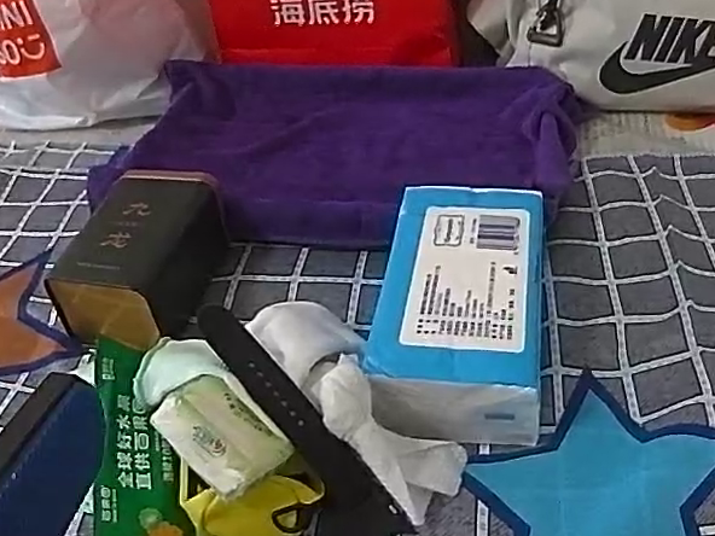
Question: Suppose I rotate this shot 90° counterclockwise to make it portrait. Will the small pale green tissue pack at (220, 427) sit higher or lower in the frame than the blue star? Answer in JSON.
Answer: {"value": "lower"}

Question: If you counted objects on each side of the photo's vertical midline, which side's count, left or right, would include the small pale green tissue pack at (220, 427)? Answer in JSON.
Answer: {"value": "left"}

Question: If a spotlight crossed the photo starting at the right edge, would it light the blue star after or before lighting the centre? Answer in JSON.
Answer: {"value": "before"}

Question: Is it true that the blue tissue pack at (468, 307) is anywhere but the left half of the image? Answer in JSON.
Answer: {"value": "yes"}

